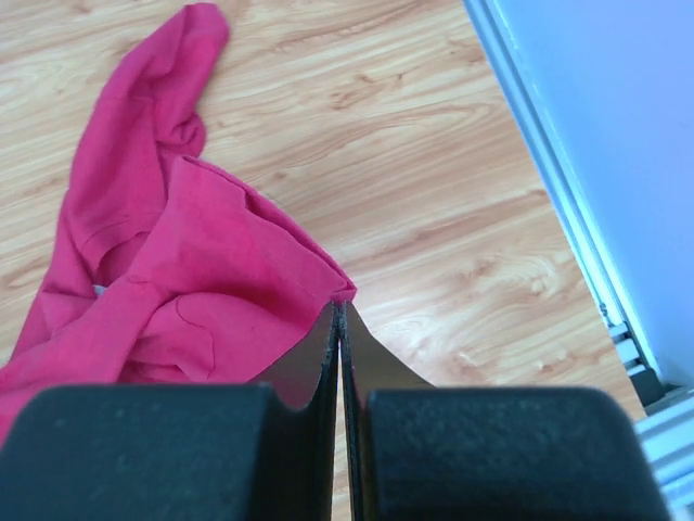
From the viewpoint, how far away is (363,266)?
0.427 meters

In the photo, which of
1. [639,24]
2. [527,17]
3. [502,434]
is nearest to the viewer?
[502,434]

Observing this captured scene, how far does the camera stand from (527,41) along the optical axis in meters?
0.490

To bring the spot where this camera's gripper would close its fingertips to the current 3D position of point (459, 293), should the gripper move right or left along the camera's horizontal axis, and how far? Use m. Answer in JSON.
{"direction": "right", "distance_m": 0.121}

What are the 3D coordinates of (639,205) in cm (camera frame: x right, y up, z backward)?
(30.5, 5.4, -42.7)

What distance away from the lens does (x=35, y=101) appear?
42.6 centimetres

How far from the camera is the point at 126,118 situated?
0.394m

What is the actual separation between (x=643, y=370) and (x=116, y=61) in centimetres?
65.6

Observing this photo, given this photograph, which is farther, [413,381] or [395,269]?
[395,269]

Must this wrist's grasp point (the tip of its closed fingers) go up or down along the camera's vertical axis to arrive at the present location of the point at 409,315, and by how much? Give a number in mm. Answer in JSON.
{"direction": "down", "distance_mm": 37}

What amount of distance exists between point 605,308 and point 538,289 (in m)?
0.094

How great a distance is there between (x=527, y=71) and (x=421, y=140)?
0.594 feet

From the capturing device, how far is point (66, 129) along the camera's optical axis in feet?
1.392

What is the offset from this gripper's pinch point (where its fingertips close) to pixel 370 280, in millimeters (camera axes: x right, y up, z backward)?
(29, -2, -277)

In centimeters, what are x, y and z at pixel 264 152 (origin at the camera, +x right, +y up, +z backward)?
(-8.1, 11.0, -43.5)

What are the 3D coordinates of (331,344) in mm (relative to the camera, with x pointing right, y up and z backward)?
(-3, -22, -110)

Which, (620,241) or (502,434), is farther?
(620,241)

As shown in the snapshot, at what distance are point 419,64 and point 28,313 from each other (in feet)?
1.540

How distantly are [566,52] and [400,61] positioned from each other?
17.6cm

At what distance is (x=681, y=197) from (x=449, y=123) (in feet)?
0.744

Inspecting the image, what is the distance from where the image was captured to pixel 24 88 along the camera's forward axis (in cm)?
42.7

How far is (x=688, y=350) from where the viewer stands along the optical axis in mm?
436

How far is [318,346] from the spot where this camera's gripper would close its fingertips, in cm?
4.5

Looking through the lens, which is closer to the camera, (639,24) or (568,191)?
(639,24)

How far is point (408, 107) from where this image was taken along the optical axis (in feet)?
1.484

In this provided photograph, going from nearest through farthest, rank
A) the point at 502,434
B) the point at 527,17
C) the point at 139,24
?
the point at 502,434, the point at 139,24, the point at 527,17

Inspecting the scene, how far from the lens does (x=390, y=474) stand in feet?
0.099
